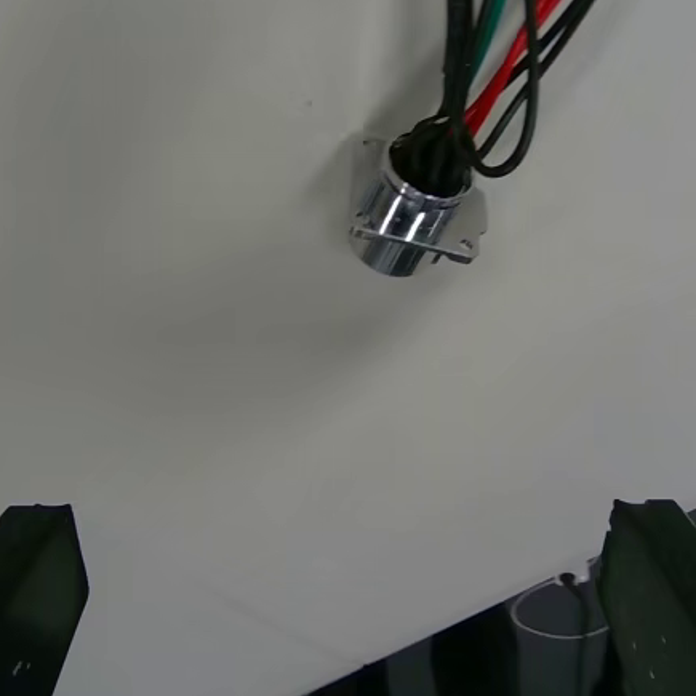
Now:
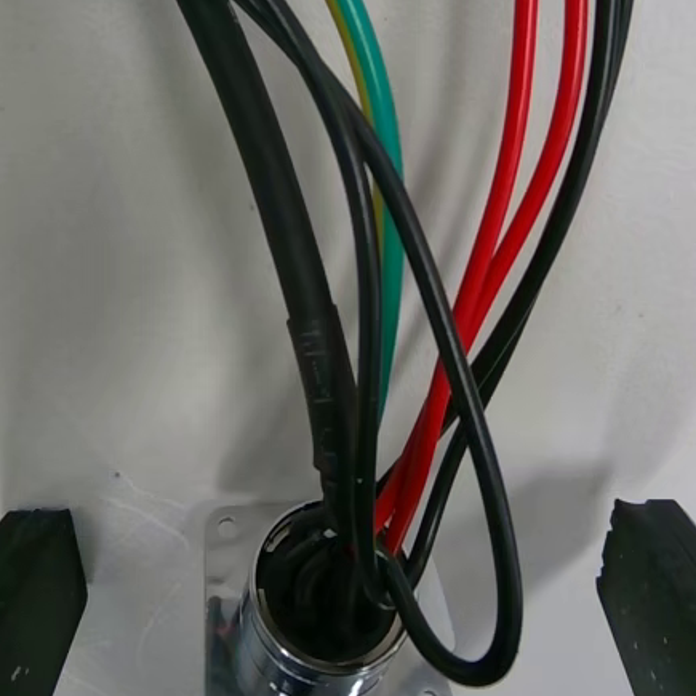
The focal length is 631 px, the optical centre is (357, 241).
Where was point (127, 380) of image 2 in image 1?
[333, 41]
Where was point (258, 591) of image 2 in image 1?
[390, 158]
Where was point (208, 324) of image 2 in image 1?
[387, 16]
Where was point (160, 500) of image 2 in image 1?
[331, 125]
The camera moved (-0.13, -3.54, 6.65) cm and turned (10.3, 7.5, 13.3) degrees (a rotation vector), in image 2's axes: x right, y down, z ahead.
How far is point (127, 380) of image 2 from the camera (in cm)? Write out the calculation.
In image 1: (333, 41)
Lens distortion: small
With the camera's turn undone = (333, 41) rotated by (-10.3, -7.5, -13.3) degrees = (221, 177)
Disparity in y = 177 - 380 = -203 px
Pixels from centre = 177 - 241 = -64 px
Depth = (focal length · move down - pixels from centre · move ahead) / disparity = (631 · (-3.54) - (-64) · 6.65) / (-203) = (-2233.74 - (-425.6)) / (-203) = -1808.14 / (-203) = 8.9 cm
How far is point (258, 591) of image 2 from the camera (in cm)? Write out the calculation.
In image 1: (390, 158)
Lens distortion: small
With the camera's turn undone = (390, 158) rotated by (-10.3, -7.5, -13.3) degrees = (301, 275)
Disparity in y = 275 - 591 = -316 px
Pixels from centre = 275 - 241 = 34 px
Depth = (focal length · move down - pixels from centre · move ahead) / disparity = (631 · (-3.54) - 34 · 6.65) / (-316) = (-2233.74 - 226.1) / (-316) = -2459.84 / (-316) = 7.8 cm
